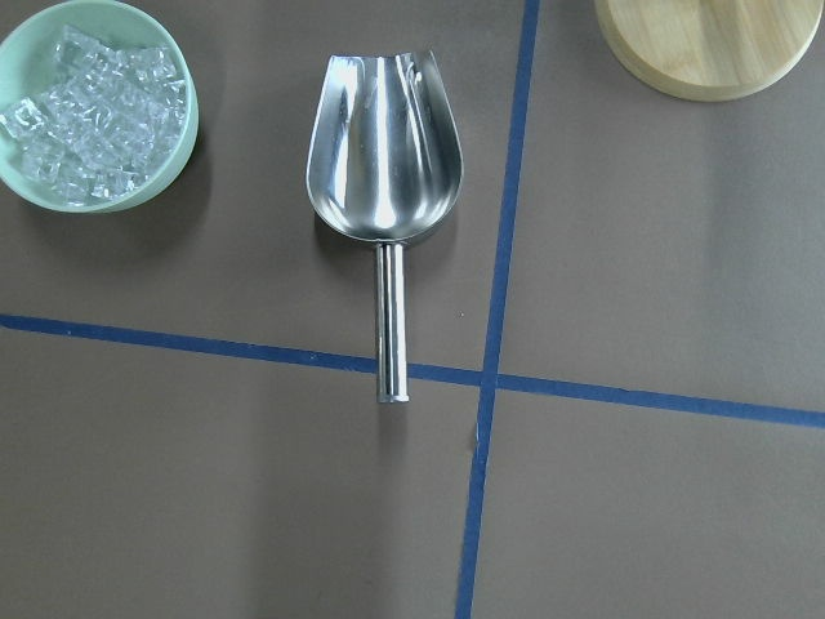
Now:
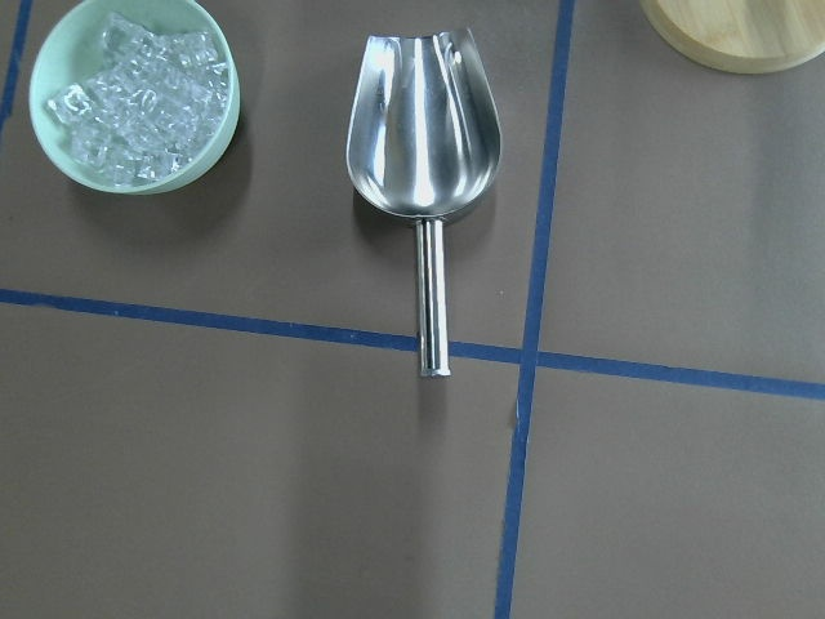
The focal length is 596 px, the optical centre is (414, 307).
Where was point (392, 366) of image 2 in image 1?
[352, 388]
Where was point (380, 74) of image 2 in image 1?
[343, 93]
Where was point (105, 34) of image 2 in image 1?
[58, 47]
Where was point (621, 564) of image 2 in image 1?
[578, 585]
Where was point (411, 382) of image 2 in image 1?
[371, 405]
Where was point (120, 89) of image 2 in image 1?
[74, 104]
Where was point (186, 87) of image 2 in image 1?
[142, 103]
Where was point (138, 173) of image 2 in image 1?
[92, 191]
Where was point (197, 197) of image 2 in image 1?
[154, 215]
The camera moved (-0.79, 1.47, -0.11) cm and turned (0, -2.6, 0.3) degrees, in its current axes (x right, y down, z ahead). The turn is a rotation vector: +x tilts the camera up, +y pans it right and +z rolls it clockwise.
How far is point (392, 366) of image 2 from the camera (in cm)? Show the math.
Match in image 1: (352, 388)
Lens distortion: small
Corrected for the turn = (352, 388) rotated by (0, 2.6, -0.3) degrees = (380, 388)
Shift in y = 388 - 366 = 22 px
Pixels from centre = 388 - 307 = 81 px
Depth = (focal length × move down - pixels from centre × move ahead) / shift = (596 × 1.47 - 81 × (-0.11)) / 22 = (876.12 - (-8.91)) / 22 = 885.03 / 22 = 40.2 cm
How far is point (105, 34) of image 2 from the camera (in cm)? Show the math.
Match in image 1: (58, 47)
Lens distortion: small
Corrected for the turn = (58, 47) rotated by (0, 2.6, -0.3) degrees = (92, 55)
Shift in y = 55 - 34 = 21 px
Pixels from centre = 55 - 307 = -252 px
Depth = (focal length × move down - pixels from centre × move ahead) / shift = (596 × 1.47 - (-252) × (-0.11)) / 21 = (876.12 - 27.72) / 21 = 848.4 / 21 = 40.4 cm
